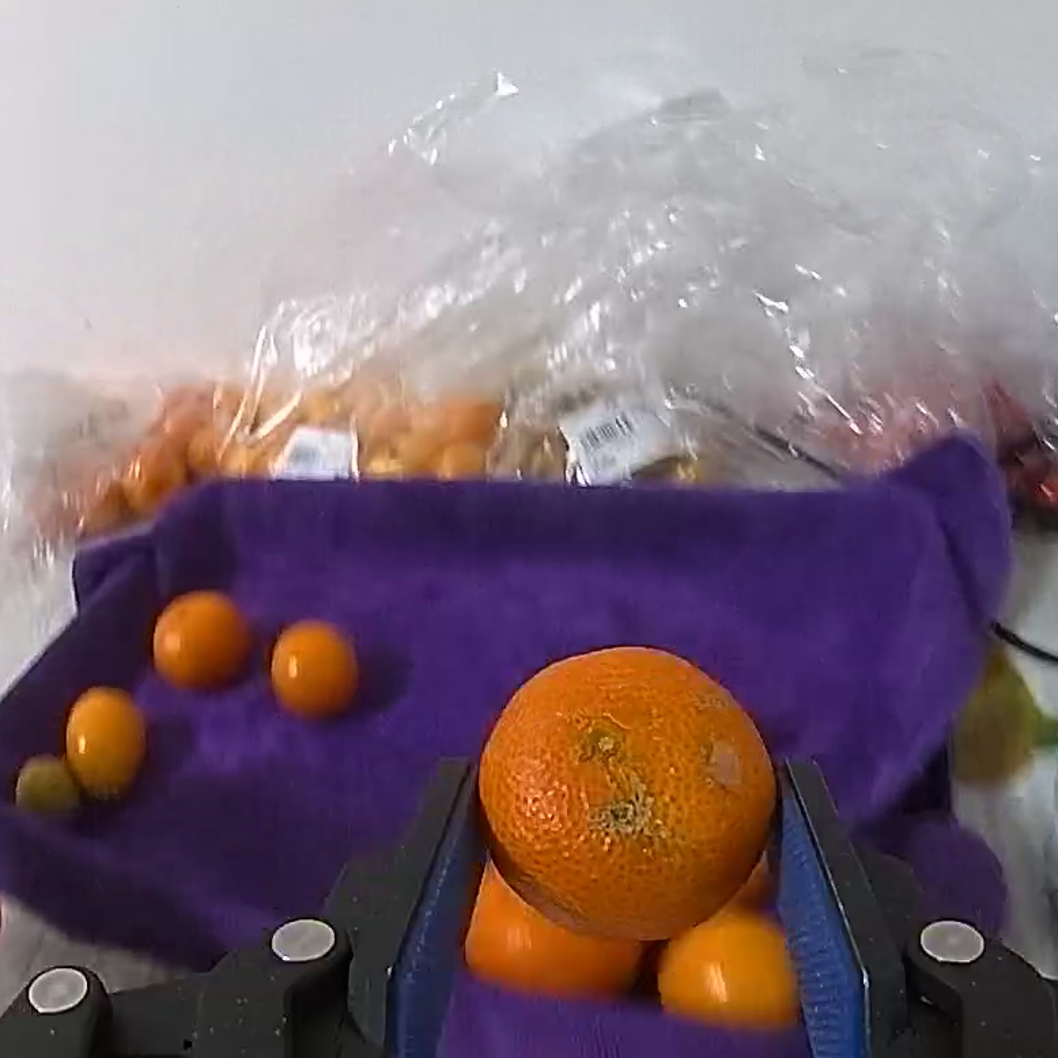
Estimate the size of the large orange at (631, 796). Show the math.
True size ≈ 3.9 cm
Endpoints: (499, 717), (752, 869)
Size in the image = √((752 − 499)² + (869 − 717)²) = 295 px
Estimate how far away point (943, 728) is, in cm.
20.7
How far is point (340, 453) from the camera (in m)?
0.392
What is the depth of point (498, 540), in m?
0.340
